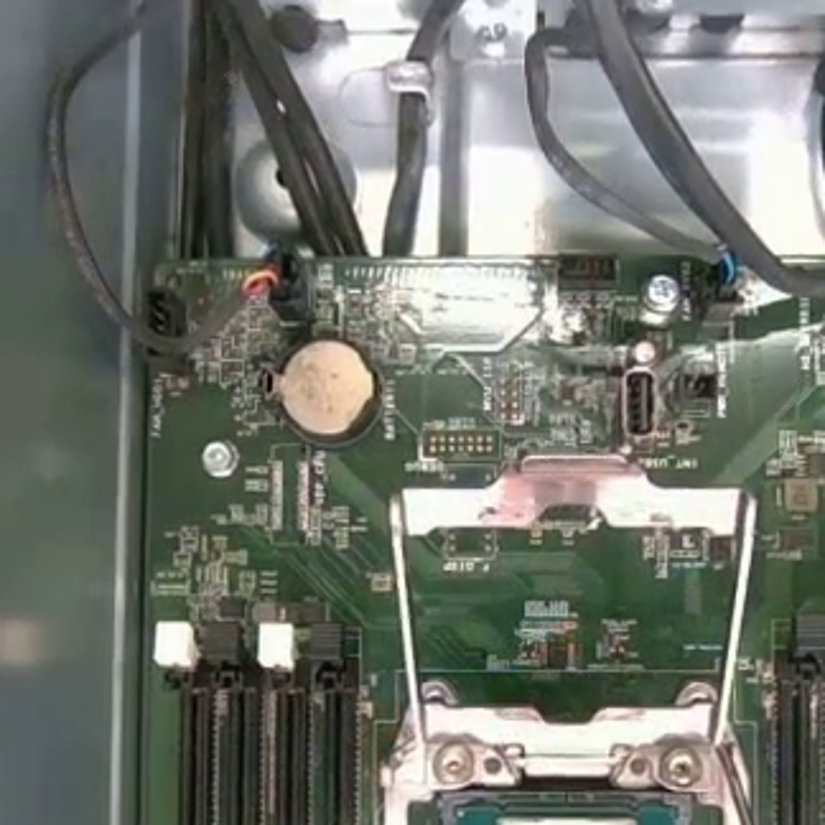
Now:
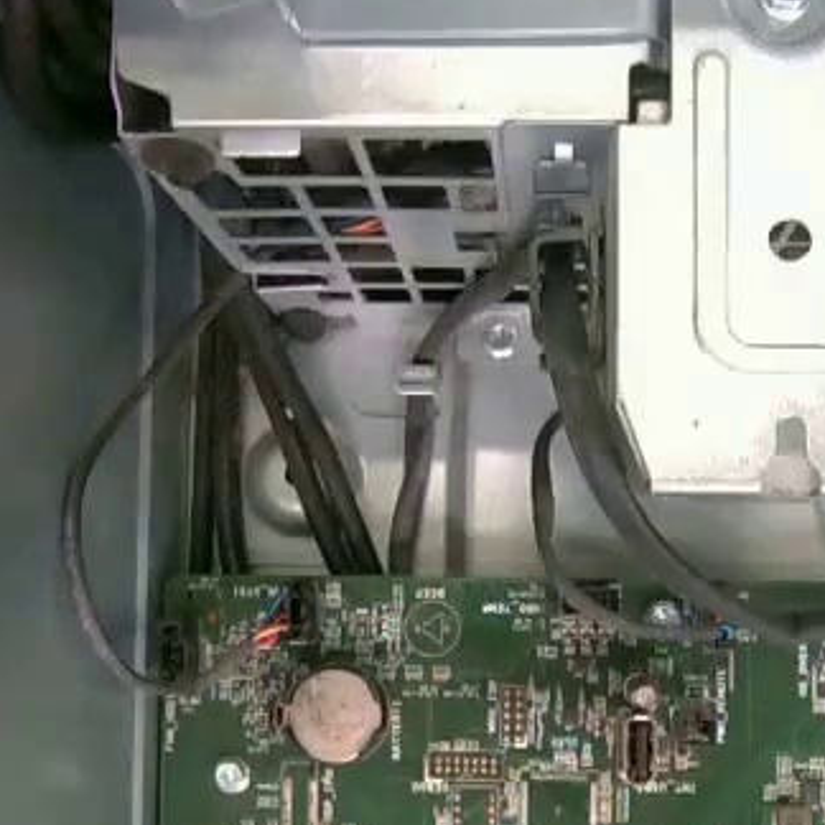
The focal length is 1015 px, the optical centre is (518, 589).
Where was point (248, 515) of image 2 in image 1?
[239, 223]
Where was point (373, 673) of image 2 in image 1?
[365, 351]
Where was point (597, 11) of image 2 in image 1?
out of view
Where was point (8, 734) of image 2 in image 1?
out of view
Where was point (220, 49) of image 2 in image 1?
out of view
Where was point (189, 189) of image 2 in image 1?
out of view
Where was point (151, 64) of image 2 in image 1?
out of view
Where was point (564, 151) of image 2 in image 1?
out of view
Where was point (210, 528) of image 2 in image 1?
[200, 230]
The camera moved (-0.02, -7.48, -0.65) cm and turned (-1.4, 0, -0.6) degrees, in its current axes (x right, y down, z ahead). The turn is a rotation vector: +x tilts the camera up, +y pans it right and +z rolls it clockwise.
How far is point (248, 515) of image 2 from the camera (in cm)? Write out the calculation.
Same point in image 1: (239, 223)
Lens distortion: small
Corrected for the turn = (239, 223) rotated by (1.4, 0, 0.6) degrees = (240, 192)
Shift in y = 192 - 515 = -323 px
Pixels from centre = 192 - 589 = -397 px
Depth = (focal length * move down - pixels from centre * move ahead) / shift = (1015 * (-7.48) - (-397) * (-0.65)) / (-323) = (-7592.2 - 258.05) / (-323) = -7850.25 / (-323) = 24.3 cm
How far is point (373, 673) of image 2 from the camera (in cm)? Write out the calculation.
Same point in image 1: (365, 351)
Lens distortion: small
Corrected for the turn = (365, 351) rotated by (1.4, 0, 0.6) degrees = (367, 323)
Shift in y = 323 - 673 = -350 px
Pixels from centre = 323 - 589 = -266 px
Depth = (focal length * move down - pixels from centre * move ahead) / shift = (1015 * (-7.48) - (-266) * (-0.65)) / (-350) = (-7592.2 - 172.9) / (-350) = -7765.1 / (-350) = 22.2 cm
